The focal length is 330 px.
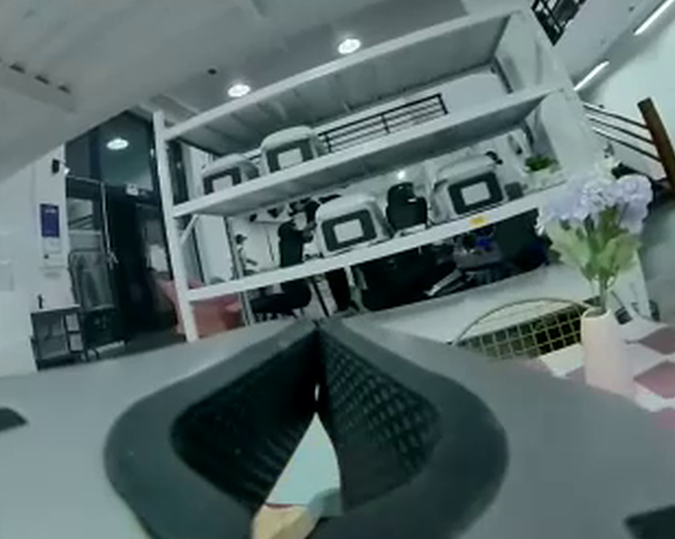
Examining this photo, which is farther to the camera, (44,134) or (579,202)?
(44,134)

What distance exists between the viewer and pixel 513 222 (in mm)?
1785

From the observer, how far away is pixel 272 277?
1.442 meters

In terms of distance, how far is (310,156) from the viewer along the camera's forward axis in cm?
148.3

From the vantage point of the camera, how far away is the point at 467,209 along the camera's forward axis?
137.8 centimetres

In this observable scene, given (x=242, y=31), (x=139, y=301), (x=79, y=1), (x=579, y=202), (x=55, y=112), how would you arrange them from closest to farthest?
(x=579, y=202), (x=79, y=1), (x=242, y=31), (x=55, y=112), (x=139, y=301)

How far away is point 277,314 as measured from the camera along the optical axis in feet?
10.496

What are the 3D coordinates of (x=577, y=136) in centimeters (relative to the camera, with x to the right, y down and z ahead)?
(128.1, -60.9, 143.1)

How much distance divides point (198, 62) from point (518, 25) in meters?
2.254

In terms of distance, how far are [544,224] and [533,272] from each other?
1.552 m

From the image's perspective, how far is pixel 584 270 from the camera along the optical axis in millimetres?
370

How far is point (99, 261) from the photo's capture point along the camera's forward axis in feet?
14.638

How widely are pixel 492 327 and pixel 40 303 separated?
4.607 metres

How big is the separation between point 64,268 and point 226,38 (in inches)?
150.52

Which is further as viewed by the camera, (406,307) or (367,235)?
(406,307)

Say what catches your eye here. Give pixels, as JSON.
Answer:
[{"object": "handle", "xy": [275, 533]}]

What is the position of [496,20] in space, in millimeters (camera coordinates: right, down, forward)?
(775, -1097, 1157)

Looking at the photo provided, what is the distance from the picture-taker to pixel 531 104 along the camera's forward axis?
1.234 meters
